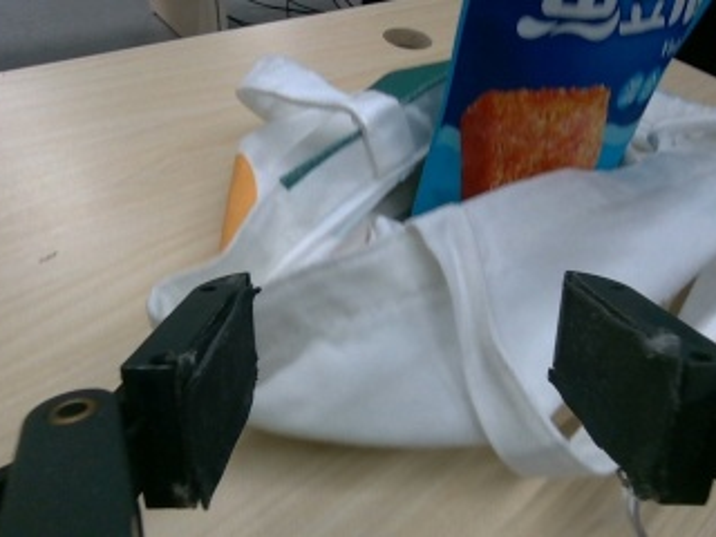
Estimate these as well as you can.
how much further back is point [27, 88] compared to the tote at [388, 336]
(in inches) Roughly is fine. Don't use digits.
six inches
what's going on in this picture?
a gripper with two dark jaws is positioned at a white cloth bag lying on a wooden-looking table, with a blue snack package sticking out of it.
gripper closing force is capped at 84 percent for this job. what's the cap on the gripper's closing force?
84 percent
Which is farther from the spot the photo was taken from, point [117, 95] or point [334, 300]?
point [117, 95]
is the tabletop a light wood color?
yes, it's a light wood color.
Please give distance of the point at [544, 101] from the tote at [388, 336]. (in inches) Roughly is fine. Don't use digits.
five inches
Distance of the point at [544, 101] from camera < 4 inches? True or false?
false
